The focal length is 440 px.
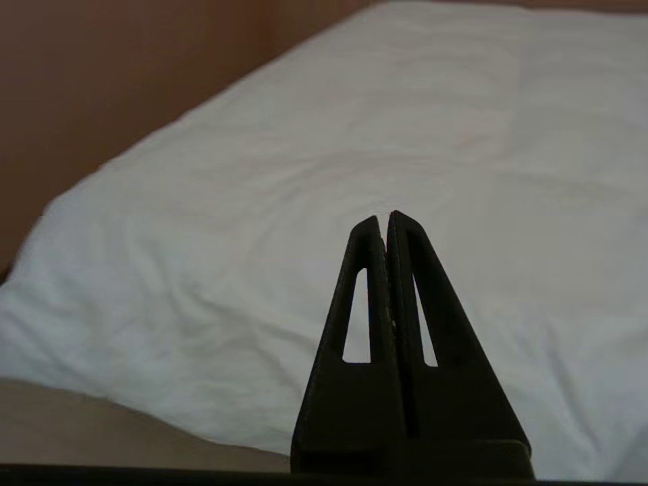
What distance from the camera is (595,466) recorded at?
402 millimetres

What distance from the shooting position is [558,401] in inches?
16.78

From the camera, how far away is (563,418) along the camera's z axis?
0.42 m

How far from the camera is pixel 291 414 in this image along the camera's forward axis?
1.552 feet

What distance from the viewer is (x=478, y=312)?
0.49 metres

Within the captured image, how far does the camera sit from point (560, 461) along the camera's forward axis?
0.41m
